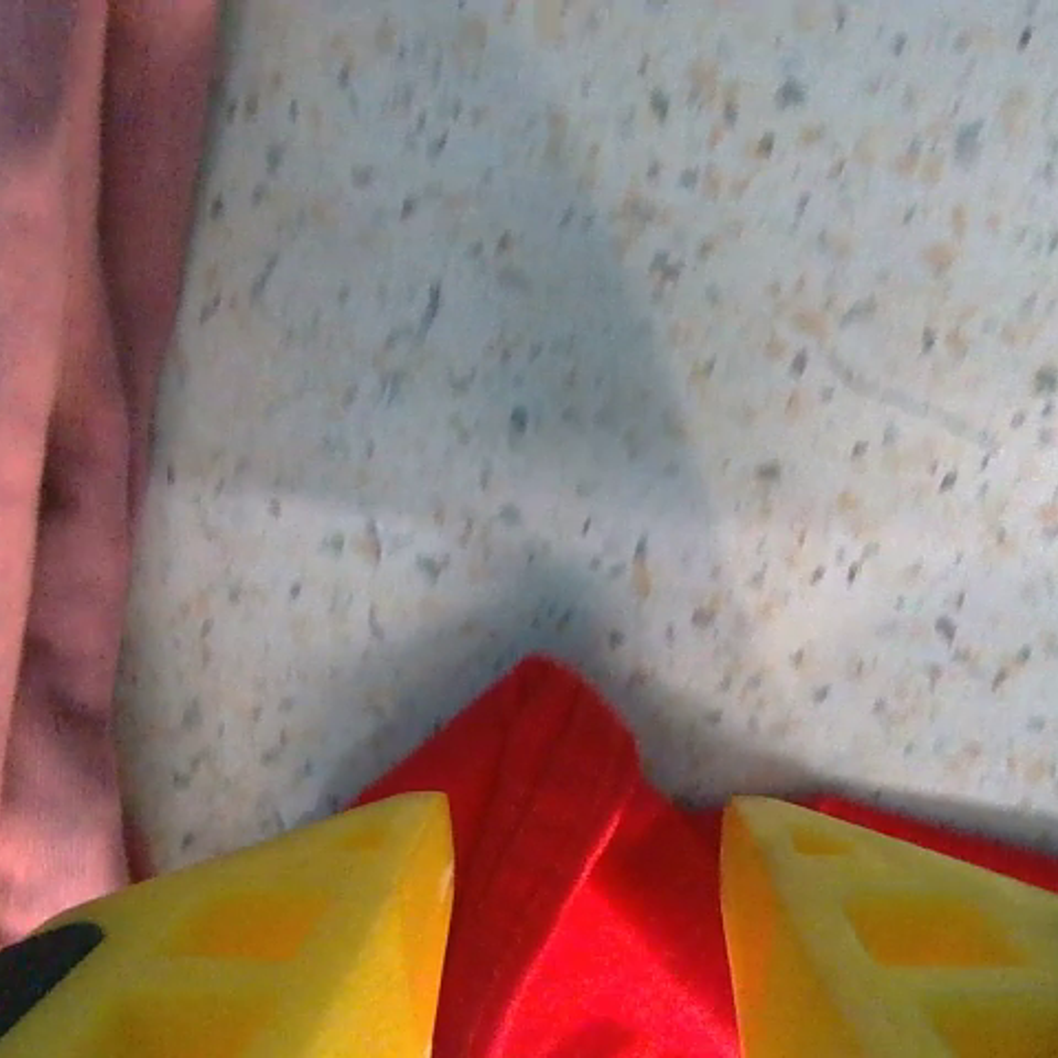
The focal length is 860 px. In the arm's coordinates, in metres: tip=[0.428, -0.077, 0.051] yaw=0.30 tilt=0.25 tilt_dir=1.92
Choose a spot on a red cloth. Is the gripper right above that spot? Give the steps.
Red cloth: at (585, 953)
Where the gripper would land: (588, 745)
Error right in the picture: about 0.000 m
Error up in the picture: about -0.042 m
Picture right, in the arm's axes = (cos(yaw), sin(yaw)) = (cos(0.30), sin(0.30)) = (0.955, 0.296)
Picture up, in the arm's axes = (-sin(yaw), cos(yaw)) = (-0.296, 0.955)
Move = error right * picture right + error up * picture up = 0.000 * (0.955, 0.296) + (-0.042) * (-0.296, 0.955) = (0.012, -0.040) m
New position = tip + move = (0.428, -0.077) + (0.012, -0.040) = (0.440, -0.117) m
Distance to move = sqrt(0.012^2 + (-0.040)^2) = 0.042 m
Lined up (within 0.02 m)? 0.042 >= 0.02, so no
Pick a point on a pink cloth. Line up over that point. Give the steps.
Pink cloth: at (31, 122)
Where the gripper would land: (588, 745)
Error right in the picture: about -0.058 m
Error up in the picture: about 0.077 m
Picture right, in the arm's axes = (cos(yaw), sin(yaw)) = (cos(0.30), sin(0.30)) = (0.955, 0.296)
Picture up, in the arm's axes = (-sin(yaw), cos(yaw)) = (-0.296, 0.955)
Move = error right * picture right + error up * picture up = -0.058 * (0.955, 0.296) + 0.077 * (-0.296, 0.955) = (-0.078, 0.056) m
New position = tip + move = (0.428, -0.077) + (-0.078, 0.056) = (0.350, -0.021) m
Distance to move = sqrt((-0.078)^2 + 0.056^2) = 0.096 m
Lined up before the move (within 0.02 m)? 0.096 >= 0.02, so no
